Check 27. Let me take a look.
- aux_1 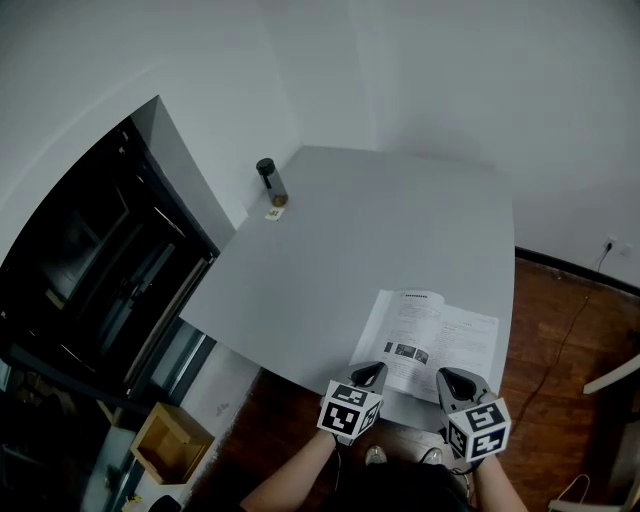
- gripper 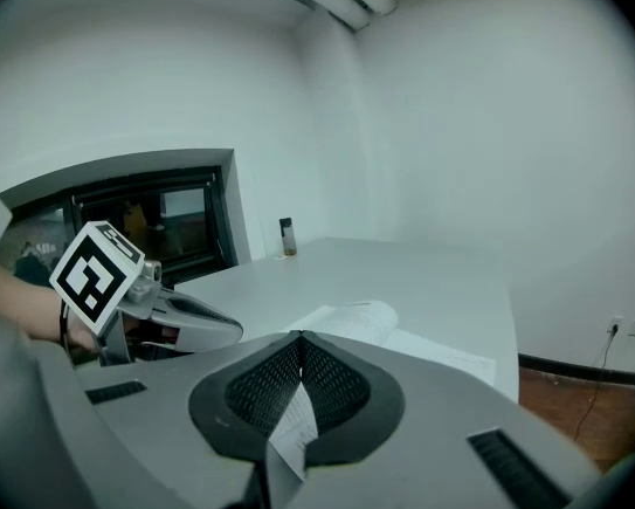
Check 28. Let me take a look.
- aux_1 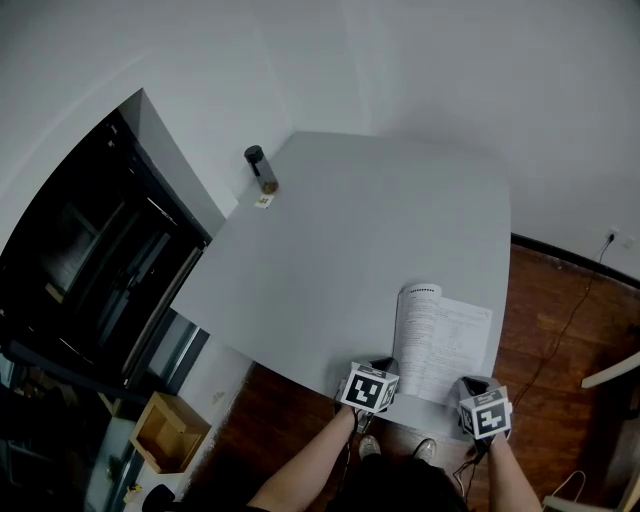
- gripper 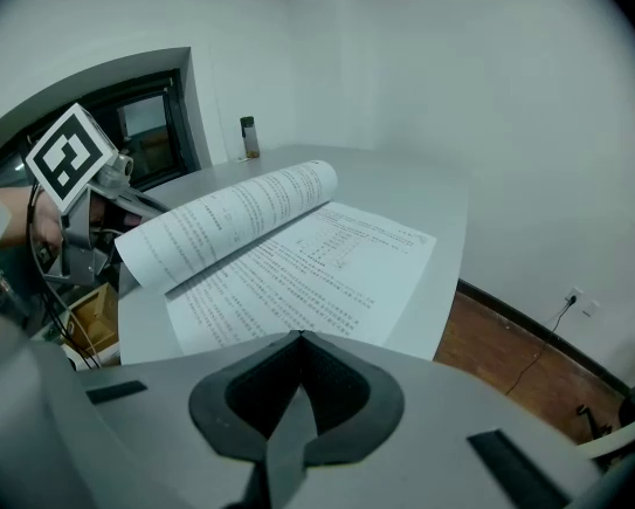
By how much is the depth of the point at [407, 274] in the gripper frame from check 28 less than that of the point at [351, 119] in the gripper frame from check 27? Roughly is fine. 715 millimetres
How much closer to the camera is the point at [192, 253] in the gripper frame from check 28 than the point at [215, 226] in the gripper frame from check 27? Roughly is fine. 864 millimetres
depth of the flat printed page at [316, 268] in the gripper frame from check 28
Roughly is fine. approx. 179 millimetres
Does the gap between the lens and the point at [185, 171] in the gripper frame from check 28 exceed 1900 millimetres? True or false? false
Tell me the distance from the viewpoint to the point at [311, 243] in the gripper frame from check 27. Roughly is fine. approx. 1122 millimetres
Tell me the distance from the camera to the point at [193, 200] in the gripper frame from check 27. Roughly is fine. approx. 1002 millimetres
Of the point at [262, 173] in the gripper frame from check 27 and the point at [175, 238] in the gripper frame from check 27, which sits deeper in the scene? the point at [175, 238] in the gripper frame from check 27
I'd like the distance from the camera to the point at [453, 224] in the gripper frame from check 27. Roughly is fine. approx. 817 millimetres
